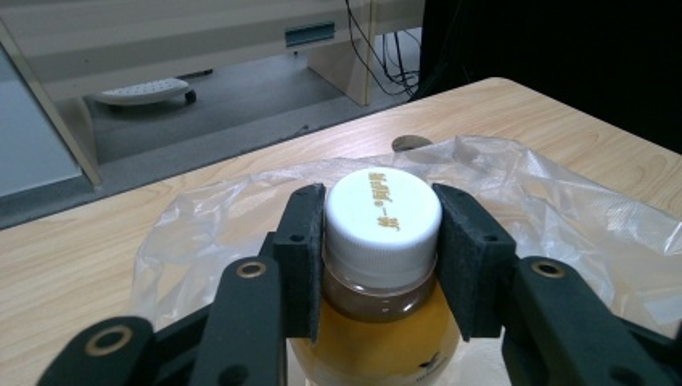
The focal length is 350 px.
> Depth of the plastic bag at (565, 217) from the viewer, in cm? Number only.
24.0
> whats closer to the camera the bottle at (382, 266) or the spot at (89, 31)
bottle at (382, 266)
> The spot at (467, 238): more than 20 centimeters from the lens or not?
Nope.
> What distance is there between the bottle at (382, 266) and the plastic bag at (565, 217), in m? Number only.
0.222
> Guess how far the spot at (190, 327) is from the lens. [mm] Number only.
66
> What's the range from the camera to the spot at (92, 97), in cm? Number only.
156.1
